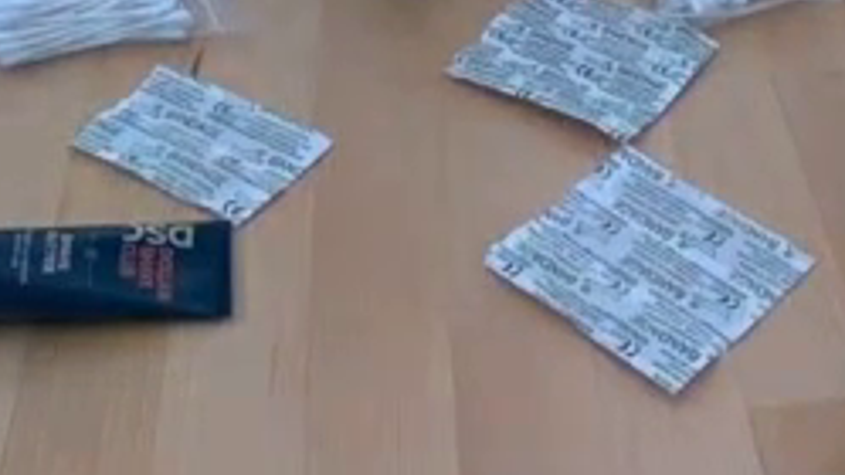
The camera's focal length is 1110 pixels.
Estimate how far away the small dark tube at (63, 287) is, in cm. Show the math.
Physical span ~ 3.2 cm
Edge pixels: (62, 229), (64, 321)
Span in pixels = sqrt((64 - 62)**2 + (321 - 229)**2) = 92 px
Distance from the camera = focal length * physical span / span in pixels = 1110 * 3.2 / 92 = 38.6 cm
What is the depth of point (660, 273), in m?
0.39
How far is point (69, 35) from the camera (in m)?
0.46
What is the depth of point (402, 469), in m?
0.34
